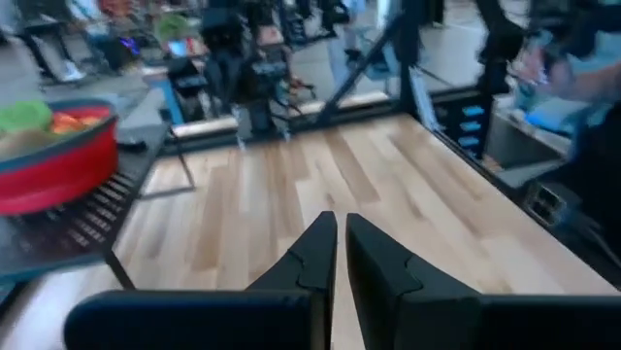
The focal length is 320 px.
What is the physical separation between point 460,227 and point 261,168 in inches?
15.01

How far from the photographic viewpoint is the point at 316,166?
625 mm

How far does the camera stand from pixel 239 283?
16.05 inches

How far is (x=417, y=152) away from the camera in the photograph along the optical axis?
2.057ft

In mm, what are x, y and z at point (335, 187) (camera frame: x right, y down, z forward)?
(40, 17, 560)

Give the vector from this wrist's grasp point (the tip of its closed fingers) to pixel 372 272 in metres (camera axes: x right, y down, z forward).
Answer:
(0.004, 0.003, -0.036)

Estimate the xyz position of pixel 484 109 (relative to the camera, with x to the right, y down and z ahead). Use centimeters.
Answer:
(44.6, -17.7, 80.9)

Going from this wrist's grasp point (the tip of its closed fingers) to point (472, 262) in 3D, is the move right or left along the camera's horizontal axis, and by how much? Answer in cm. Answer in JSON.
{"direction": "right", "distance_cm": 19.0}

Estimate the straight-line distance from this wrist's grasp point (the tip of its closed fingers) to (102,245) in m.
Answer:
0.28

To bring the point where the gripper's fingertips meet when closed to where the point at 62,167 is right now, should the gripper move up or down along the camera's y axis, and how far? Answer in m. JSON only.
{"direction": "up", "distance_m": 0.029}

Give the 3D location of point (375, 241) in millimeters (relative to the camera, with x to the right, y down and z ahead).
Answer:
(16, 17, 82)

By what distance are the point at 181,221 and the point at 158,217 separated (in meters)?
0.05

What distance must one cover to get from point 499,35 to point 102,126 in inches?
31.93

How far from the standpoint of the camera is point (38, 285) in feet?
1.45

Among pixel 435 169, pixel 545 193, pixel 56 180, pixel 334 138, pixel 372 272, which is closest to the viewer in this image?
pixel 372 272

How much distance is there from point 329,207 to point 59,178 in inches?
13.84

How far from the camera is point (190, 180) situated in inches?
24.38

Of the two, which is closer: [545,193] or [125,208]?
[125,208]

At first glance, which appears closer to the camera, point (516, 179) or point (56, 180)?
point (56, 180)

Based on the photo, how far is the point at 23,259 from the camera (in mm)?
286

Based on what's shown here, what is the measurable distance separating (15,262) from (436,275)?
1.225ft

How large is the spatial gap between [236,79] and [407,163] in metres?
0.34

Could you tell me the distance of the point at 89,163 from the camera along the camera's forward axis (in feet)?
1.15

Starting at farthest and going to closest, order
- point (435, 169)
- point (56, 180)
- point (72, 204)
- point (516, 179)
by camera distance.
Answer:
point (435, 169), point (516, 179), point (72, 204), point (56, 180)

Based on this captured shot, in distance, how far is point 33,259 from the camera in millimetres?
285

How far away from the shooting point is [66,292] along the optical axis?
16.76 inches

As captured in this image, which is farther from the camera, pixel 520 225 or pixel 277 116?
pixel 277 116
